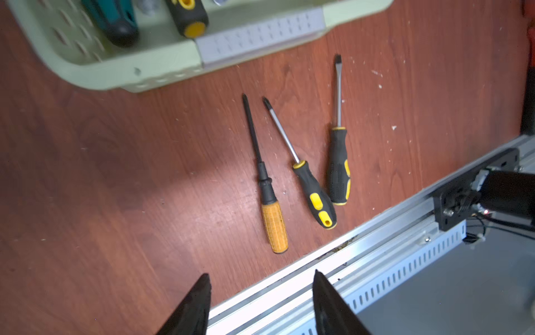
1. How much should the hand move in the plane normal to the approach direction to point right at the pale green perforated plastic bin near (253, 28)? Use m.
Left by 0.006 m / up by 0.106 m
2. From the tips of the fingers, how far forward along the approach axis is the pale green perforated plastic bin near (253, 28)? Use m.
Approximately 0.061 m
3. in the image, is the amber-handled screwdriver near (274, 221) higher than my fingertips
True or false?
True
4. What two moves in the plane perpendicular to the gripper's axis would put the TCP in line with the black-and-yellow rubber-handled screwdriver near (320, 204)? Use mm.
Right by 63 mm / down by 40 mm
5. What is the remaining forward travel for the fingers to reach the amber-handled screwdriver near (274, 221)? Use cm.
Approximately 9.2 cm
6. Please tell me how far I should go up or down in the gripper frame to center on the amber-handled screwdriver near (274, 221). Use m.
Down by 0.048 m
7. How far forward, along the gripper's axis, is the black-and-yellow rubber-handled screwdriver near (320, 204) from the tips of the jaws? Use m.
Approximately 0.109 m
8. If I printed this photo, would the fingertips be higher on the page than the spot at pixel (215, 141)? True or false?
False
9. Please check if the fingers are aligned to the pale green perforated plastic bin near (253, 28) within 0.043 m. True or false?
False
